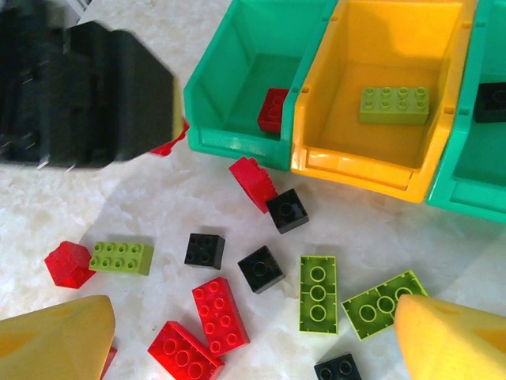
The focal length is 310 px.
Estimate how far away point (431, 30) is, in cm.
29.9
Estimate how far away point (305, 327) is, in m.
0.26
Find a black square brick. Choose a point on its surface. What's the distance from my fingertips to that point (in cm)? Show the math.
Where the fingertips would meet: pixel (255, 310), depth ≈ 9.3 cm
Black square brick: pixel (287, 210), depth ≈ 30.0 cm
Ahead = object depth - fingertip depth = 30.0 - 9.3 = 20.7 cm
Right of the fingertips ≈ 3.2 cm
Down from the fingertips ≈ -1.8 cm
Distance = sqrt(ahead^2 + right^2 + down^2) = sqrt(20.7^2 + 3.2^2 + (-1.8)^2) = 21.0 cm
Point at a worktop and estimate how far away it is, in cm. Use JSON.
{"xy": [158, 198], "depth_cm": 37.1}
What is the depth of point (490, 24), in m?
0.27
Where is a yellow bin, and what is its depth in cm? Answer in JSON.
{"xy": [360, 170], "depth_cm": 27.6}
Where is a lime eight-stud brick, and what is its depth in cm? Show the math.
Position in the image: (394, 104)
Edges: (360, 106), (428, 106)
Span in the image = 428 - 360 = 68 px
Real span ≈ 6.4 cm
Depth = focal length * real span / span in the image = 310 * 6.4 / 68 = 29.2 cm
